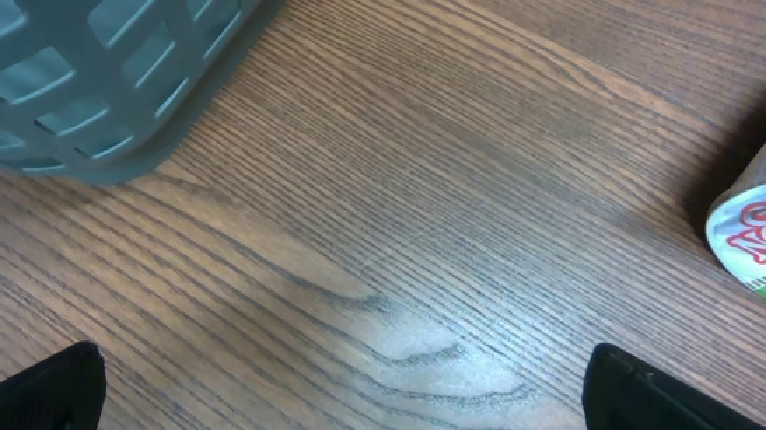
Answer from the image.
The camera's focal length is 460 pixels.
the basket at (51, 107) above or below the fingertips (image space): Above.
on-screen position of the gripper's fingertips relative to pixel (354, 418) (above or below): Above.
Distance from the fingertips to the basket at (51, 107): 10.6 centimeters.
